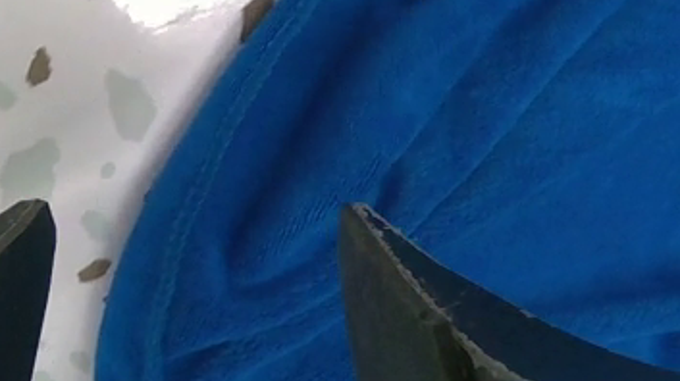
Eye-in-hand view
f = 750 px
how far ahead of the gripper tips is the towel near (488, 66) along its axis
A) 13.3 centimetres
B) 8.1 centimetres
B
